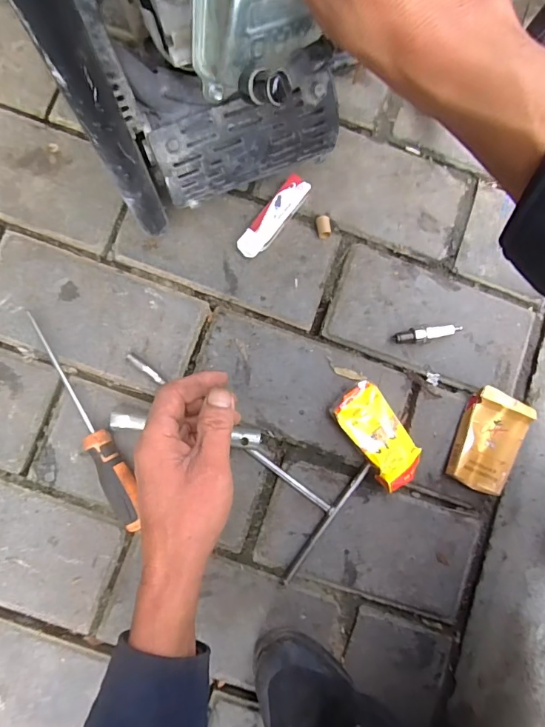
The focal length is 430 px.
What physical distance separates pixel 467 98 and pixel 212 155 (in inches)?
9.10

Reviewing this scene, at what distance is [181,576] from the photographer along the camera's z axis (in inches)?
10.61

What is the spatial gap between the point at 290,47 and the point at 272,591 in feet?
1.581

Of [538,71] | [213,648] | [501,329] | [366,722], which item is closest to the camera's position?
[538,71]

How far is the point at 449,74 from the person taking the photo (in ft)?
0.666

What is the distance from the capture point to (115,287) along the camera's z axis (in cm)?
47.9

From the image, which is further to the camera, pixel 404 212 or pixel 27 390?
pixel 404 212

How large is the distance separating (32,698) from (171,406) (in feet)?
1.246

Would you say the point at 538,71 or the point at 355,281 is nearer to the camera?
the point at 538,71

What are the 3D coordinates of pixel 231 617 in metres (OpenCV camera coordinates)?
(-0.043, 0.266, 0.457)

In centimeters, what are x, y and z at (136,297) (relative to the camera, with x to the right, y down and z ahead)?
(-15.0, -7.2, 48.0)

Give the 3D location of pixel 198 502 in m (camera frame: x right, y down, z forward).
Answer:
(-0.047, 0.088, 0.276)

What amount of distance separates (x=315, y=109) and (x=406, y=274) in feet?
0.700

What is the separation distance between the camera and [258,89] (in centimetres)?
27.8

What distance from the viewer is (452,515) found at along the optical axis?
0.488m

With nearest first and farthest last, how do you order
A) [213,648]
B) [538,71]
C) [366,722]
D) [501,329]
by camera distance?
[538,71] < [366,722] < [213,648] < [501,329]

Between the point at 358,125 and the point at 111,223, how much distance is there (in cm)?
31.2

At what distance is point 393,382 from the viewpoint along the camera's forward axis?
49.4 centimetres

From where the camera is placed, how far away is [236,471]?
0.469m

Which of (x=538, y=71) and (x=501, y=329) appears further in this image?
(x=501, y=329)

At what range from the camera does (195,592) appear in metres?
0.275

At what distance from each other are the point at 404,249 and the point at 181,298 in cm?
26.4

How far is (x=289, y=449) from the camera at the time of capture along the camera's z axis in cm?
48.0
